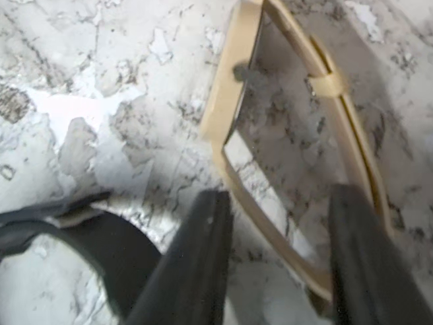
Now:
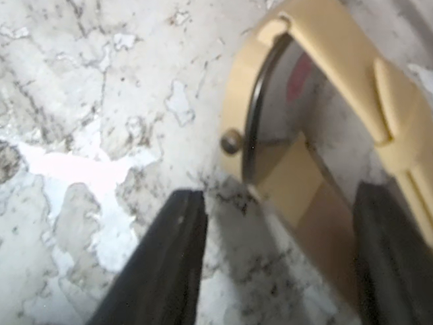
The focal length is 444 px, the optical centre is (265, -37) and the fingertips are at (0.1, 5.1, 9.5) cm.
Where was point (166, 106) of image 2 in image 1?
[148, 49]
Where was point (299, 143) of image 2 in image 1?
[257, 72]
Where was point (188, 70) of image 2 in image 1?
[166, 19]
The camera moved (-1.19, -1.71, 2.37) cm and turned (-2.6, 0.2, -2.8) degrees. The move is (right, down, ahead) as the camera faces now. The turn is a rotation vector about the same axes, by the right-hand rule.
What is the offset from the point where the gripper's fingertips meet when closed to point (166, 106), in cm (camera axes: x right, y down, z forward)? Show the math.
Same point in image 1: (148, 49)
Lens distortion: small
Without the rotation = (148, 49) rotated by (2.6, -0.2, 2.8) degrees = (144, 23)
Parallax in y = 23 − 106 = -83 px
Pixels from centre = 23 − (-37) = 60 px
Depth = (focal length × move down − pixels from centre × move ahead) / parallax = (444 × (-1.71) − 60 × 2.37) / (-83) = (-759.24 − 142.2) / (-83) = -901.44 / (-83) = 10.9 cm
Right of the camera ≈ -2.5 cm
Down from the camera ≈ 3.3 cm
Offset = (right, down, depth) − fingertips = (-2.5, 3.3, 10.9) − (0.1, 5.1, 9.5) = (-2.6, -1.8, 1.4) cm
Between the fingers? no
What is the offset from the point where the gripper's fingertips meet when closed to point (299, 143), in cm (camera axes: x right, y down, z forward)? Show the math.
Same point in image 1: (257, 72)
Lens distortion: small
Without the rotation = (257, 72) rotated by (2.6, -0.2, 2.8) degrees = (251, 50)
Parallax in y = 50 − 143 = -93 px
Pixels from centre = 50 − (-37) = 87 px
Depth = (focal length × move down − pixels from centre × move ahead) / parallax = (444 × (-1.71) − 87 × 2.37) / (-93) = (-759.24 − 206.19) / (-93) = -965.43 / (-93) = 10.4 cm
Right of the camera ≈ 0.8 cm
Down from the camera ≈ 3.9 cm
Offset = (right, down, depth) − fingertips = (0.8, 3.9, 10.4) − (0.1, 5.1, 9.5) = (0.7, -1.2, 0.9) cm
Between the fingers? maybe
